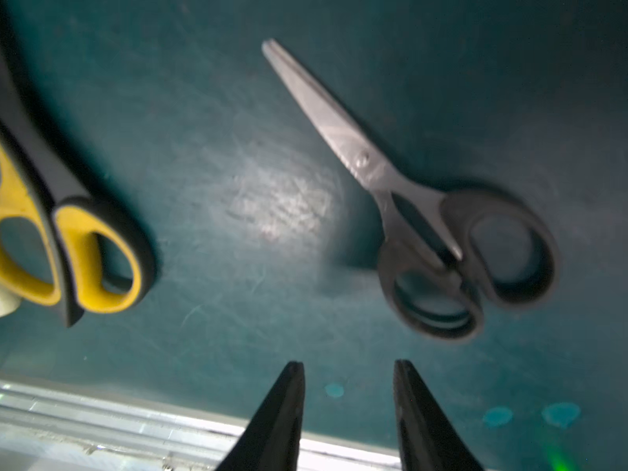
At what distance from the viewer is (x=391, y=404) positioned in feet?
0.464

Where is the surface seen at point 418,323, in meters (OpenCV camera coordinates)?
(0.045, 0.035, 0.109)

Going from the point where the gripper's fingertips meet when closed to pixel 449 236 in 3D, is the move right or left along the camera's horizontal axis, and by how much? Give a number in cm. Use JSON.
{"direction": "right", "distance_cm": 3.8}

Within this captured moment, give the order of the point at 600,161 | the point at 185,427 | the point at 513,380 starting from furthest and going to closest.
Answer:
the point at 185,427, the point at 513,380, the point at 600,161

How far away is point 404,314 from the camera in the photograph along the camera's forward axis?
0.107 meters

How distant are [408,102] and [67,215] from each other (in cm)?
13.0

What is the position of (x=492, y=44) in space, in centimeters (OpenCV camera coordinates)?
(4.5, -4.5, 6.2)

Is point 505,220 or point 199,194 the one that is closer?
point 505,220

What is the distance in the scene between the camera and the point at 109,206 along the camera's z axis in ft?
0.369

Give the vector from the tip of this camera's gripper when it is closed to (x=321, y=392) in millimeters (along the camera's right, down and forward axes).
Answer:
(-4, 33, 54)

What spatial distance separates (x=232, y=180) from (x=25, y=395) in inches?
10.88

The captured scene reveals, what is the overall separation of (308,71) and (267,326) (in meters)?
0.105

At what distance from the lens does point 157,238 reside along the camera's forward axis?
0.121 m

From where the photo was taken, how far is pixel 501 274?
9.1 cm

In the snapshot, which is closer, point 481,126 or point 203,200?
point 481,126

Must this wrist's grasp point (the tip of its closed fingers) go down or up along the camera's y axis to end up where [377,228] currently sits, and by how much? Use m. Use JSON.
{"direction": "up", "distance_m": 0.052}

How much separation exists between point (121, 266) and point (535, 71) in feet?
0.573

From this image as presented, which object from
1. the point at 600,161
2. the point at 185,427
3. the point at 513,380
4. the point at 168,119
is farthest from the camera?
the point at 185,427

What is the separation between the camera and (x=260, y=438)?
6.2 centimetres

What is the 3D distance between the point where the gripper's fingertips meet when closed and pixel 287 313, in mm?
40

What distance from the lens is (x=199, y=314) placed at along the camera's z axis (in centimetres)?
14.0

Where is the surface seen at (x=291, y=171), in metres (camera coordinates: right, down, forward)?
(-0.007, -0.021, 0.092)

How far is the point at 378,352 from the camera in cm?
12.4

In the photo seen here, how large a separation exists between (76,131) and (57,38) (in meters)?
0.027

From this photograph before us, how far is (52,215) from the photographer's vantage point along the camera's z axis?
0.112m

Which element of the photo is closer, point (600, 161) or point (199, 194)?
point (600, 161)
